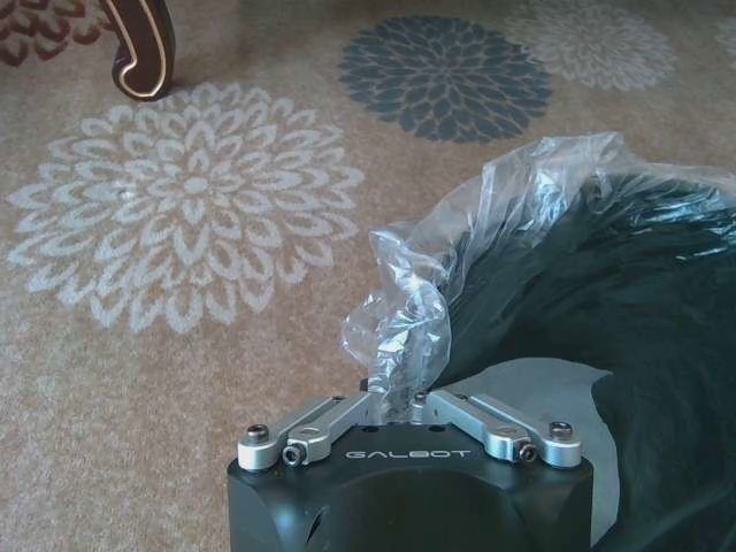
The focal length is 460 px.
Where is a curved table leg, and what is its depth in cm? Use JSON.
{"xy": [142, 22], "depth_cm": 60.7}
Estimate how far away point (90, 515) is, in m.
0.40
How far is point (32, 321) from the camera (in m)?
0.49
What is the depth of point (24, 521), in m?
0.39
